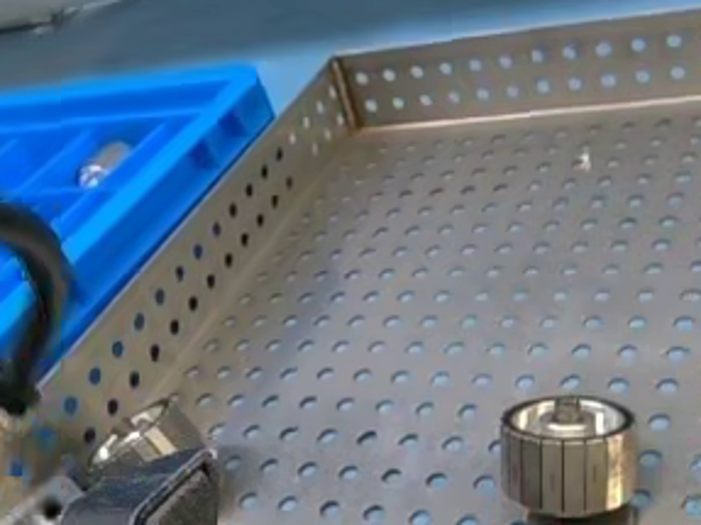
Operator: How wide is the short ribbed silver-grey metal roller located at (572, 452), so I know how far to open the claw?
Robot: To fit around the short ribbed silver-grey metal roller located at (572, 452), the fingers should spread 0.034 meters.
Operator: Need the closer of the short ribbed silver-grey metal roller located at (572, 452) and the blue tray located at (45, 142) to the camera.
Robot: The nearer to the camera, of the short ribbed silver-grey metal roller located at (572, 452) and the blue tray located at (45, 142), is the short ribbed silver-grey metal roller.
